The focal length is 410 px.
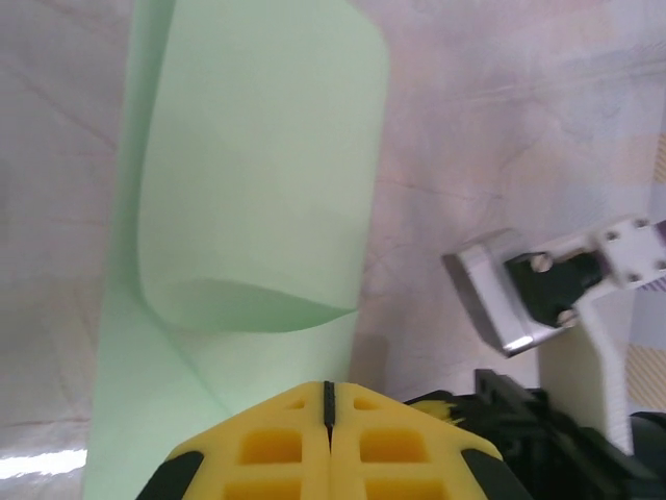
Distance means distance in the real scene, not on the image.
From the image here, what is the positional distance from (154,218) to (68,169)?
2.4 cm

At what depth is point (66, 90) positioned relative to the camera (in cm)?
9.6

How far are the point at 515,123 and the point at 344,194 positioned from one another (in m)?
0.166

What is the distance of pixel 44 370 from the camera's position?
97 millimetres

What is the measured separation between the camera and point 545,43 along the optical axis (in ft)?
0.942

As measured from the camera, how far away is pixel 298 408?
0.253 feet

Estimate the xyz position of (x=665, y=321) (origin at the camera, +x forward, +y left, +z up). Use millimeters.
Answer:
(585, -490, -101)

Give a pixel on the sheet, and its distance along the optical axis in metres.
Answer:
(261, 156), 0.134 metres

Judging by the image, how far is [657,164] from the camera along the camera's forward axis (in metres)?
0.609

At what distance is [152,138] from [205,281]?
0.143 feet

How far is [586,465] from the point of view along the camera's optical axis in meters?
0.117

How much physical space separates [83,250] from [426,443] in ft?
0.296

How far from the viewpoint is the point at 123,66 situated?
104mm

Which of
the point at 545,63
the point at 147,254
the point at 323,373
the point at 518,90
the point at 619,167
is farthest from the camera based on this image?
the point at 619,167

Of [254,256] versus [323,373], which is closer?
[254,256]

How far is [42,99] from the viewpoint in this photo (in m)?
0.093

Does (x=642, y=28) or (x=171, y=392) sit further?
(x=642, y=28)

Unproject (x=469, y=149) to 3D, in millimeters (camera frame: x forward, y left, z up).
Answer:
(227, -80, 57)
